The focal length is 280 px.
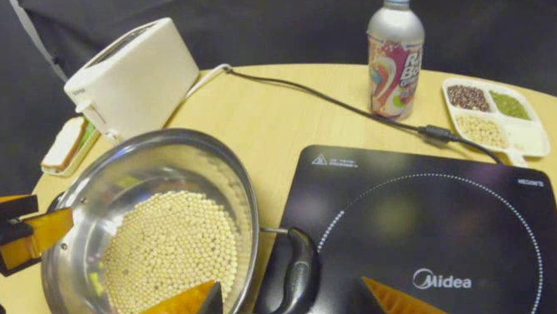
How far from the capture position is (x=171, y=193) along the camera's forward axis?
298 millimetres

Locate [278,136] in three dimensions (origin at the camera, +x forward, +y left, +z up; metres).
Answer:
(0.369, -0.001, 0.033)

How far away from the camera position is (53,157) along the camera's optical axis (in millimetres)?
434

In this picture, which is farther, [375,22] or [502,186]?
[375,22]

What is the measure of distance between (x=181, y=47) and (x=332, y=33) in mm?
297

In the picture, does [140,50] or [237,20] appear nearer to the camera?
[140,50]

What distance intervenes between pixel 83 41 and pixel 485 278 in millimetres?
999

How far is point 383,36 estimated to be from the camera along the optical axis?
0.253 metres

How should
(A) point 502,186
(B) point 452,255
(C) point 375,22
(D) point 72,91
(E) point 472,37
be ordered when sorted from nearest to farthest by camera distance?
(B) point 452,255 < (A) point 502,186 < (C) point 375,22 < (D) point 72,91 < (E) point 472,37

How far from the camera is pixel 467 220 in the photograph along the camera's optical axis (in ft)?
0.589

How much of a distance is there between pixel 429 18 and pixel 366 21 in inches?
5.08

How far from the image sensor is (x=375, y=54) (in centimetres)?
28.3

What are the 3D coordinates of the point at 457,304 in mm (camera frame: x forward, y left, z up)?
(136, -134, -118)

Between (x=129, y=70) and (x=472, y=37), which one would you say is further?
(x=472, y=37)

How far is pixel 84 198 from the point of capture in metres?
0.267

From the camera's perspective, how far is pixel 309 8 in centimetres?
45.5

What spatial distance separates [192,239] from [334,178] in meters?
0.160

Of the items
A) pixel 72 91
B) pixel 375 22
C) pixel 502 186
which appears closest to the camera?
pixel 502 186

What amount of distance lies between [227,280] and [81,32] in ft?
2.733

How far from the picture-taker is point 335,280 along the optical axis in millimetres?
184

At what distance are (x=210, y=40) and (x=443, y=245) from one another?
24.33 inches

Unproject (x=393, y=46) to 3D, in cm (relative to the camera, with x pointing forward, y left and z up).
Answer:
(25.4, -12.4, 14.1)

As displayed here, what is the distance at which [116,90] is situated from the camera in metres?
0.324
